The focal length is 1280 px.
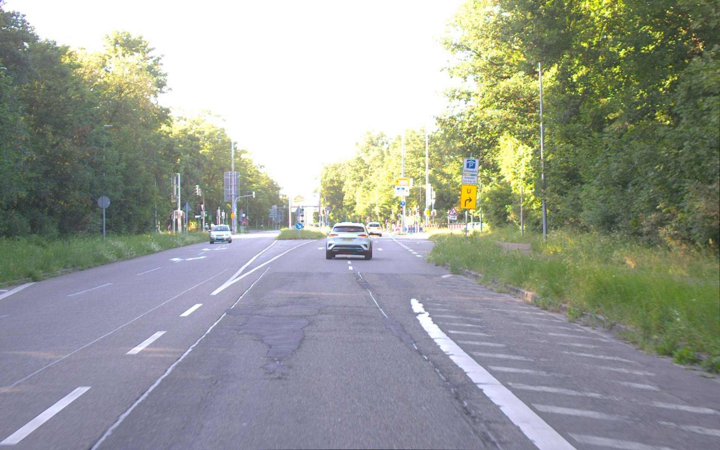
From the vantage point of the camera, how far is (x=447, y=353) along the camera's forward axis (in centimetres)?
1565

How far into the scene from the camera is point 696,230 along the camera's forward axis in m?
35.4

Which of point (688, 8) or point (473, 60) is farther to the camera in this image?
point (473, 60)

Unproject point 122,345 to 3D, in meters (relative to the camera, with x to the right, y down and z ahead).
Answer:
(-2.97, 1.56, 16.22)

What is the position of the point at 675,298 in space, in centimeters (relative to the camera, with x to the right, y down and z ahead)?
(436, 106, 1762)

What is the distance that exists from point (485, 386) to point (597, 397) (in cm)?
114

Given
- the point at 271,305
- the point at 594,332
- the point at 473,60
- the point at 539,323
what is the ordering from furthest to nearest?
the point at 473,60 > the point at 271,305 > the point at 539,323 > the point at 594,332

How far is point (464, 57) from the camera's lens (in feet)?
227

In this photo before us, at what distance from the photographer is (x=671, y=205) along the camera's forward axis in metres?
38.1

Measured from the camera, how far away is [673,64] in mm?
35048

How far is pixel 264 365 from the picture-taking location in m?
13.9

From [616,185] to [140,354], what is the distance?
31404 millimetres

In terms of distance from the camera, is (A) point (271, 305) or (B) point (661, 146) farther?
(B) point (661, 146)

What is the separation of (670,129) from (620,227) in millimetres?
7096

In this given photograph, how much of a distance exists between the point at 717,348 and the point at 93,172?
2588 inches

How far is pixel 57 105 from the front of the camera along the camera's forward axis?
79.1 m

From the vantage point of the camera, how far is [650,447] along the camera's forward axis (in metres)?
9.22

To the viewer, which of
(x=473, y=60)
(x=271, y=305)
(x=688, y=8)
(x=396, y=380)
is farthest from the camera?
(x=473, y=60)

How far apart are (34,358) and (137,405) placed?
174 inches

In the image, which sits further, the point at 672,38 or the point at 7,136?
the point at 7,136

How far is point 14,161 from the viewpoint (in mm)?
53534

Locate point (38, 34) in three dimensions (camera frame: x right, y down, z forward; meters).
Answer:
(-17.68, -10.23, 71.19)

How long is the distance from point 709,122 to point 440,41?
123ft
